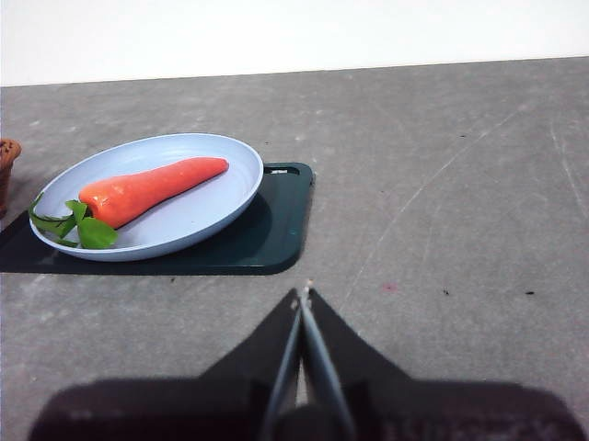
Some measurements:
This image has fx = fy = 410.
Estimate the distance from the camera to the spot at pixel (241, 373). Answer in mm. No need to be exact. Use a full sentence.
Seen from the camera, the spot at pixel (241, 373) lies at a depth of 80 mm.
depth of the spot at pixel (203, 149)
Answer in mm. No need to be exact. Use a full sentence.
The spot at pixel (203, 149) is at a depth of 442 mm.
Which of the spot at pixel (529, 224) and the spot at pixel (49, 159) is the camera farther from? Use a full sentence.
In this photo, of the spot at pixel (529, 224) and the spot at pixel (49, 159), the more distant one is the spot at pixel (49, 159).
